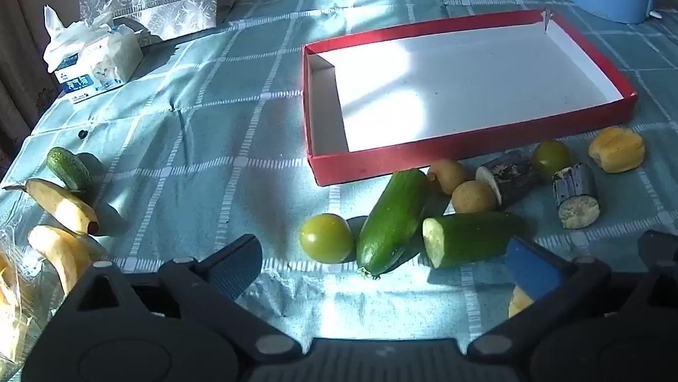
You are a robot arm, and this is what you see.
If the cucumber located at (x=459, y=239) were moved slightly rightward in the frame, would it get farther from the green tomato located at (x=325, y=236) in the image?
yes
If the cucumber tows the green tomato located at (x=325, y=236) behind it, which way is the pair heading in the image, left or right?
right
